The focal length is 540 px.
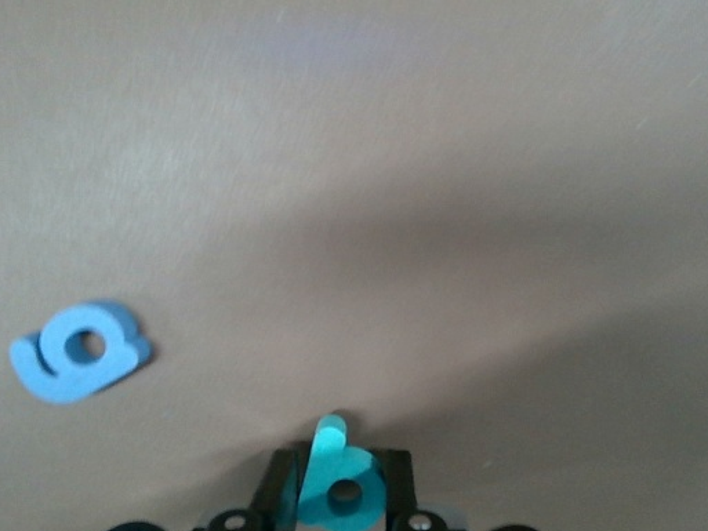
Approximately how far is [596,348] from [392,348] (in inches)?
2.43

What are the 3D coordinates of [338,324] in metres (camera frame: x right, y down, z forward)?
(-0.004, 0.018, 0.157)

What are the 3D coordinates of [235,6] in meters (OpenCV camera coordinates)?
(-0.032, -0.070, 0.148)

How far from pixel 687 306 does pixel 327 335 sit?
108 mm

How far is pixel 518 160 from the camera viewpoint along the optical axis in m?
0.150

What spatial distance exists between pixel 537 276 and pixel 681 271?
0.043m

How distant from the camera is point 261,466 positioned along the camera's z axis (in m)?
0.163

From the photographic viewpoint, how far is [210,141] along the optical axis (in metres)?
0.152

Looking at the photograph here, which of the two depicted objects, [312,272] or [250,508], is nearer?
[250,508]

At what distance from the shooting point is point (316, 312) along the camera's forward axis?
15.7cm

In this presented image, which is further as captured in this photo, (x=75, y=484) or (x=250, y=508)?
(x=75, y=484)

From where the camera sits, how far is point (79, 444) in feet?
0.534

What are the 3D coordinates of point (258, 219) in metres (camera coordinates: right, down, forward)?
(-0.027, -0.013, 0.154)

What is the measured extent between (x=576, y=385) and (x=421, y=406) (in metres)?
0.048

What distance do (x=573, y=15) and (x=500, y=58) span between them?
23mm

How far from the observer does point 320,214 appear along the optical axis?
0.153m

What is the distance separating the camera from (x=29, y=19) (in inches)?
5.87

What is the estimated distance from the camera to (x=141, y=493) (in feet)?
0.539

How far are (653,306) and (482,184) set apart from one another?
6.4cm

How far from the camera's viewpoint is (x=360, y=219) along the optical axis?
0.153m
